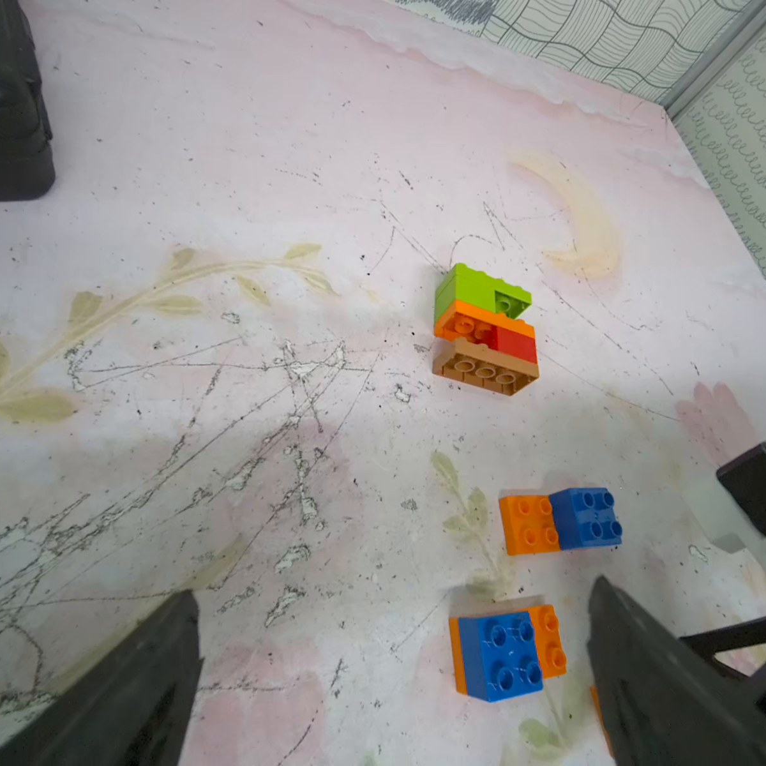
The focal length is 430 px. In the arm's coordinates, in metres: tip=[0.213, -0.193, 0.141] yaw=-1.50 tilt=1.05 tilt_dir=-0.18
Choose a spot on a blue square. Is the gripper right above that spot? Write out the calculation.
Blue square: at (496, 639)
Where the gripper would land: (288, 629)
Error right in the image ≈ 0.095 m
Error up in the image ≈ -0.005 m
Image right, in the arm's axes = (cos(yaw), sin(yaw)) = (cos(-1.50), sin(-1.50)) = (0.071, -0.997)
Image up, in the arm's axes = (-sin(yaw), cos(yaw)) = (0.997, 0.071)
Move = error right × image right + error up × image up = 0.095 × (0.071, -0.997) + (-0.005) × (0.997, 0.071) = (0.002, -0.095) m
Target = tip + move = (0.213, -0.193) + (0.002, -0.095) = (0.215, -0.288) m
Distance to move = √(0.002² + (-0.095)²) = 0.095 m
Lined up (within 0.02 m)? 0.095 ≥ 0.02, so no
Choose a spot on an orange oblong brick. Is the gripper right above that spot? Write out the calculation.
Orange oblong brick: at (530, 533)
Where the gripper would land: (288, 629)
Error right in the image ≈ 0.136 m
Error up in the image ≈ 0.047 m
Image right, in the arm's axes = (cos(yaw), sin(yaw)) = (cos(-1.50), sin(-1.50)) = (0.071, -0.997)
Image up, in the arm's axes = (-sin(yaw), cos(yaw)) = (0.997, 0.071)
Move = error right × image right + error up × image up = 0.136 × (0.071, -0.997) + 0.047 × (0.997, 0.071) = (0.057, -0.132) m
Target = tip + move = (0.213, -0.193) + (0.057, -0.132) = (0.270, -0.325) m
Distance to move = √(0.057² + (-0.132)²) = 0.144 m
Lined up (within 0.02 m)? 0.144 ≥ 0.02, so no
